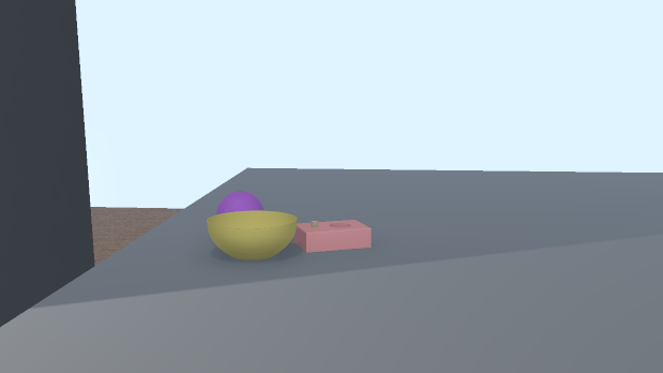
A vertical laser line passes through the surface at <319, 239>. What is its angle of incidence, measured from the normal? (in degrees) 90 deg
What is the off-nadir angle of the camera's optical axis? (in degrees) 81 deg
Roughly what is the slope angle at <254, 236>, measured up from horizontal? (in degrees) 81 deg
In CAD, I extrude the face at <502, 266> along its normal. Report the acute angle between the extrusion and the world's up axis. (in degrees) 0 deg
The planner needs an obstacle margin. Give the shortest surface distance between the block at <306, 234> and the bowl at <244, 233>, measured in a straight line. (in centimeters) 1.1 centimetres
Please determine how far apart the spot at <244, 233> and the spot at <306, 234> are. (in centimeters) 8.4 centimetres
